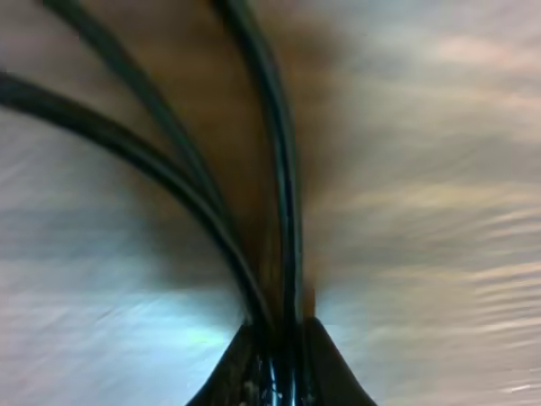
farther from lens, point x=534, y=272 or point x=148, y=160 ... Point x=534, y=272
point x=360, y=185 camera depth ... 8.2 centimetres
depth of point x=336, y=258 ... 9.0 centimetres
